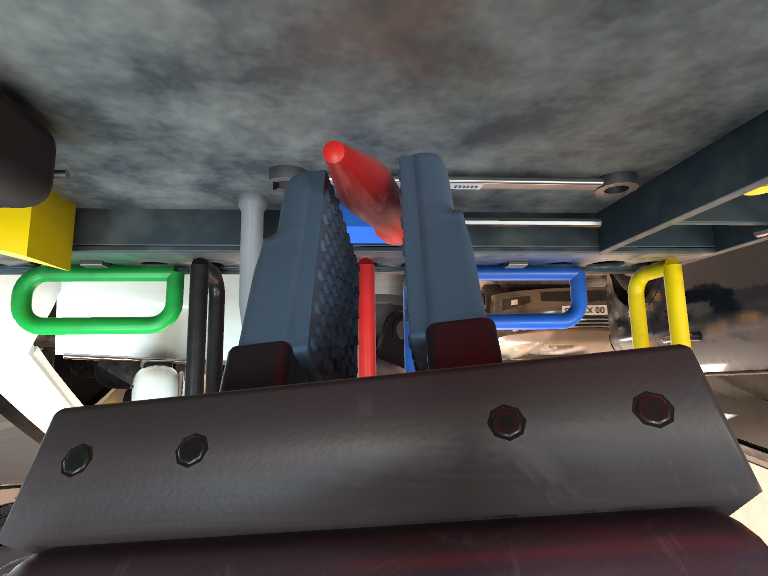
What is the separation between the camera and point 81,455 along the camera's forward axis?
0.069m

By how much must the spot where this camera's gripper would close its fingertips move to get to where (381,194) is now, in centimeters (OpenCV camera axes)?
(0.1, -0.3, -2.2)

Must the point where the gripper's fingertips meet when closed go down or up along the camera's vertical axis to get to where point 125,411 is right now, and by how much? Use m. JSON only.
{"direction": "down", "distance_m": 0.037}

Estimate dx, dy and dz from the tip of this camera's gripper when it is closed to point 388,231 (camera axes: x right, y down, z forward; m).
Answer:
(0.003, 0.001, 0.022)

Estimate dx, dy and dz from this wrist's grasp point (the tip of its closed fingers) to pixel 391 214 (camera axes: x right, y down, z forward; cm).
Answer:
(0.4, -0.1, -0.2)

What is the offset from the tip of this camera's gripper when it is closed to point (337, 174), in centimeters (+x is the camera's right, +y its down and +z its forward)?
(-0.7, -0.3, -4.0)

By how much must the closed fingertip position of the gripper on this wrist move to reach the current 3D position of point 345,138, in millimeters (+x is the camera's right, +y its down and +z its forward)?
(-17, -54, 104)

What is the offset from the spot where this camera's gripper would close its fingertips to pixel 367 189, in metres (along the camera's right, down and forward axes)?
(-0.002, -0.002, -0.029)

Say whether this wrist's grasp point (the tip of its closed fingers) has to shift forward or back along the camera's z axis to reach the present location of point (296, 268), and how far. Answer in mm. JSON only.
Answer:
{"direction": "back", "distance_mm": 35}

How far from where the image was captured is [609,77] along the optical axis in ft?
0.616

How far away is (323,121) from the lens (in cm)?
21.8

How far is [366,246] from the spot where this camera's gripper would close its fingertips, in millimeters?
212

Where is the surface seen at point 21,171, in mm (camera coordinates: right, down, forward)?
(-144, -46, 191)

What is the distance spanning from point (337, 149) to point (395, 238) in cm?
9.1

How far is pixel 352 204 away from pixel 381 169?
0.39 inches

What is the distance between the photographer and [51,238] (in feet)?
0.968

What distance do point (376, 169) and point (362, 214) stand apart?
15mm

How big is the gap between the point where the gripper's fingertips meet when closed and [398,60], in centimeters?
7.9

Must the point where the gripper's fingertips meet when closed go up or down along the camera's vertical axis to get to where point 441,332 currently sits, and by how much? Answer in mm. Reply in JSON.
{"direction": "down", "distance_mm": 26}

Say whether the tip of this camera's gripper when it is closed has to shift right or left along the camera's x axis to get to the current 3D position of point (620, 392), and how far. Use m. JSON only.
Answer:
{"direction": "right", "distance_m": 0.032}
